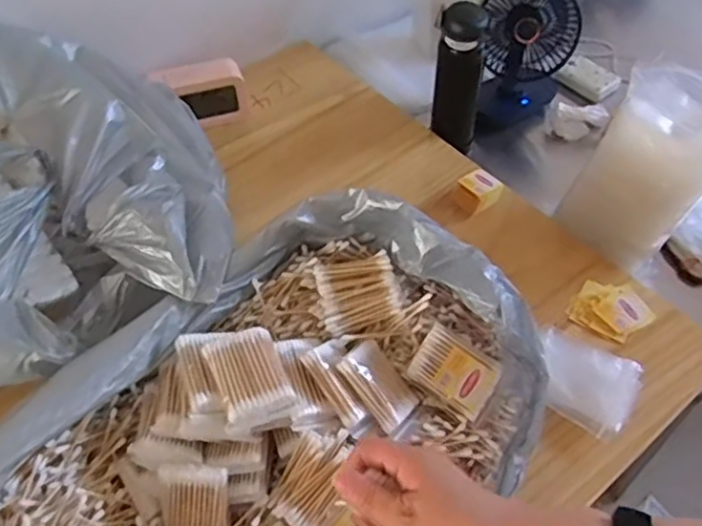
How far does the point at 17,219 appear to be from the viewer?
24.55 inches

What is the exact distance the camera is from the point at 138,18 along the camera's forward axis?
3.178 ft

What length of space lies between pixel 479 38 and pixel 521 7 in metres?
0.21

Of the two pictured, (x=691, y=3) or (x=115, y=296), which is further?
(x=691, y=3)

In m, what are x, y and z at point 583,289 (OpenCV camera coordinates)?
(0.270, 0.031, 0.770)

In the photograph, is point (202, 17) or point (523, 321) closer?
point (523, 321)

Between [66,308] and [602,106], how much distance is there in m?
0.81

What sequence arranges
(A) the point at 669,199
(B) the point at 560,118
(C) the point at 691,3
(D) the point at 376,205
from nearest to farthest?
(D) the point at 376,205 < (A) the point at 669,199 < (B) the point at 560,118 < (C) the point at 691,3

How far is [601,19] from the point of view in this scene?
1409mm

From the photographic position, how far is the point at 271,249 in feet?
2.07

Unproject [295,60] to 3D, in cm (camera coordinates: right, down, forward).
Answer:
(-8.6, -31.5, 104.1)

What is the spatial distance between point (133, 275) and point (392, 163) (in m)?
0.43

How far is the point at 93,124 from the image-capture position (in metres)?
0.68

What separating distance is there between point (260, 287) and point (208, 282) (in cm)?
5.5

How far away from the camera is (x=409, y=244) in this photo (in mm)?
619

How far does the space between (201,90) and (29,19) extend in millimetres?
228

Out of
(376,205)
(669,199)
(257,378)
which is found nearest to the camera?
(257,378)

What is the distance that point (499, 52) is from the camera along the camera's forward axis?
99.4 centimetres

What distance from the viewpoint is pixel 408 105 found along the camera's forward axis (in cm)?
109.3

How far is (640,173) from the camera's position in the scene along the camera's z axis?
75.5cm

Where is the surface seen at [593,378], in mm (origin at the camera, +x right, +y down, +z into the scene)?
(245, 117, 670)

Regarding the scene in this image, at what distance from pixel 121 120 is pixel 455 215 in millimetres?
410
